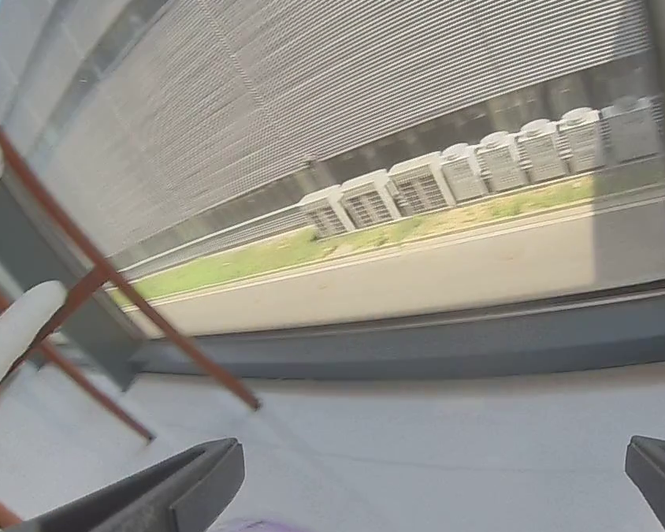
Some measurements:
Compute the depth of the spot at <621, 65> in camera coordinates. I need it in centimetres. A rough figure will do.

29 cm

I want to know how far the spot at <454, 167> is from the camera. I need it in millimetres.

451 mm

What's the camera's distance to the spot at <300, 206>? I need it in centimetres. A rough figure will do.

61 cm

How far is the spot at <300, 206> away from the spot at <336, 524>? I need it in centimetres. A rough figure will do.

45 cm

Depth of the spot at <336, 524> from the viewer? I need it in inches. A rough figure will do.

20 in

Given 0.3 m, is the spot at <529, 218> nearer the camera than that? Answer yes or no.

no

